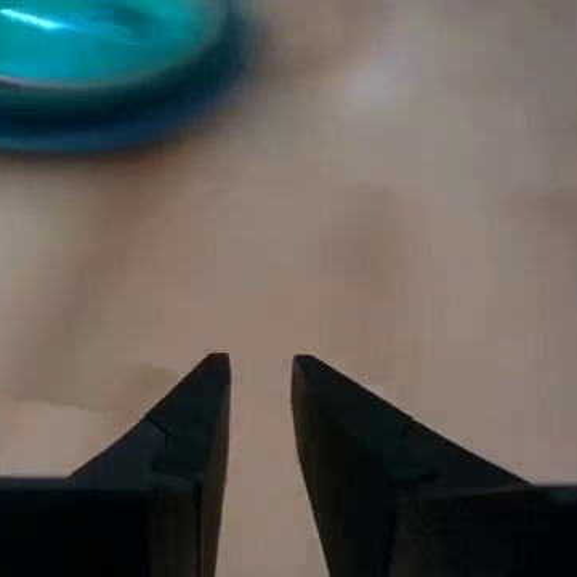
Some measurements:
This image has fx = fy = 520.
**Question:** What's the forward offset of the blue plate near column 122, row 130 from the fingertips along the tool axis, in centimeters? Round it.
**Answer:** 22 centimeters.

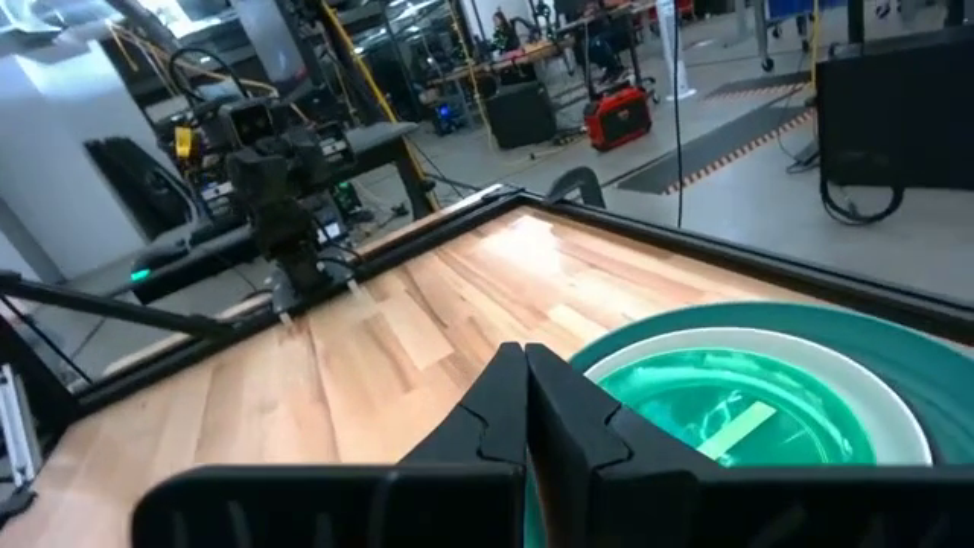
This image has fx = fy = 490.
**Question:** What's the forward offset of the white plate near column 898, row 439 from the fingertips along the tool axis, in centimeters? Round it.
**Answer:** 9 centimeters.

